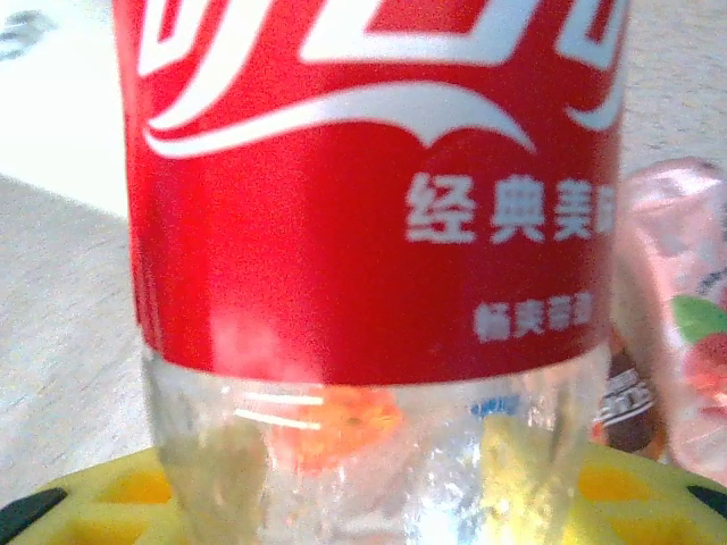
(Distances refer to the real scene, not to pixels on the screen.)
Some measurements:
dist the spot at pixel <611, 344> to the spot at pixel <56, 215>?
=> Somewhere around 0.539 m.
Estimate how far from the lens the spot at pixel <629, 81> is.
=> Looks like 0.330 m.
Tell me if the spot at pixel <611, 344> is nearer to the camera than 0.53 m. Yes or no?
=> Yes
